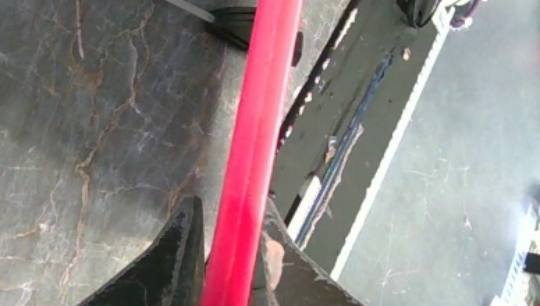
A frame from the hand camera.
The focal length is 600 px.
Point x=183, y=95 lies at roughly 35.5 cm from the camera.
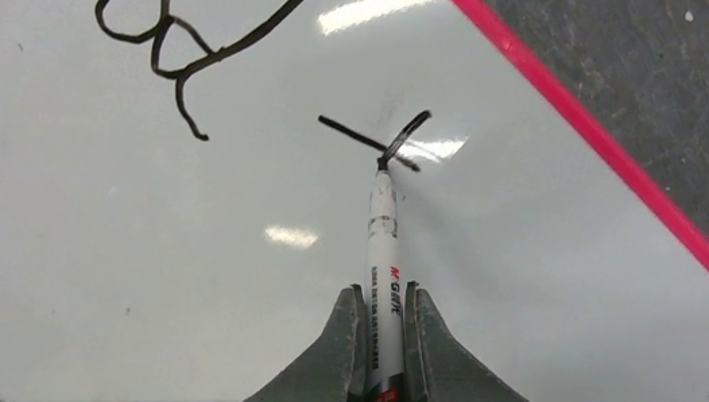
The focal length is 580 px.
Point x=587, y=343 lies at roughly 18.3 cm from the camera.
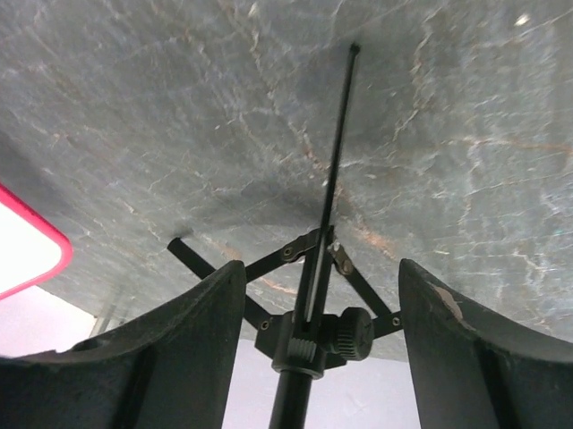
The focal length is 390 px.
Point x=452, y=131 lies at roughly 12.9 cm from the camera.
